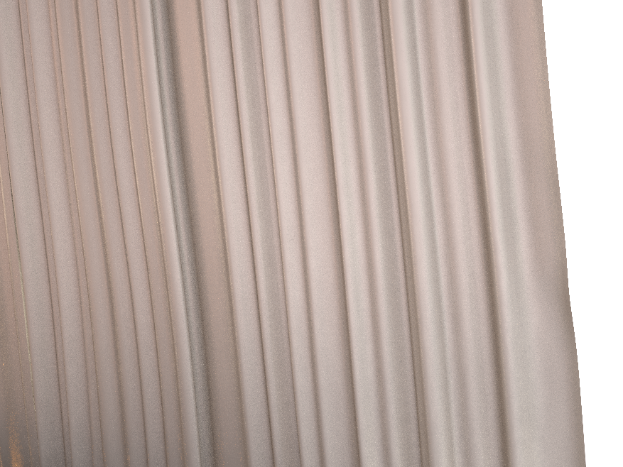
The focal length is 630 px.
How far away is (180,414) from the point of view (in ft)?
3.93

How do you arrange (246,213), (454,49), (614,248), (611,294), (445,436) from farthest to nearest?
(614,248)
(611,294)
(246,213)
(445,436)
(454,49)

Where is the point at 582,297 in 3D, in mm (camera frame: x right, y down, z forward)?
(1605, 379, 3777)

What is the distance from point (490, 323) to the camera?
84 centimetres

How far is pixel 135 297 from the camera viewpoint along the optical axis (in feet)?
4.05

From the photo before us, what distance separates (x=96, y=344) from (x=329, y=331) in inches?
23.0

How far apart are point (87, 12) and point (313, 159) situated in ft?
2.00

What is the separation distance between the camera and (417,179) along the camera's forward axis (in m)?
0.84

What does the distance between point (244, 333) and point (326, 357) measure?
0.17m

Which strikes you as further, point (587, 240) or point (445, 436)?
point (587, 240)

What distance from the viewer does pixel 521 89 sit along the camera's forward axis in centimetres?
76

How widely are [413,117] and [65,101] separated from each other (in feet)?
2.57

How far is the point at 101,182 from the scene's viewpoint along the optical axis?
124 cm

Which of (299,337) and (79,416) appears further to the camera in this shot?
(79,416)

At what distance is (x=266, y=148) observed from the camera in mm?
1028

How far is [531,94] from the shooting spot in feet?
2.46

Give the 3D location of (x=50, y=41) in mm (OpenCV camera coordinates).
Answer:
(-559, -412, 1323)

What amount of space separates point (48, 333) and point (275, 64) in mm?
872

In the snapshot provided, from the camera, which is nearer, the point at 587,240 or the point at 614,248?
the point at 614,248

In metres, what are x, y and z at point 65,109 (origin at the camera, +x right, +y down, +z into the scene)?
(-0.51, -0.25, 1.28)

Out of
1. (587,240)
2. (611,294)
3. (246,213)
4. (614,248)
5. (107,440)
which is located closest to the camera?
(246,213)

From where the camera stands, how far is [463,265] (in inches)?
33.2

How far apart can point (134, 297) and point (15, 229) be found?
421mm
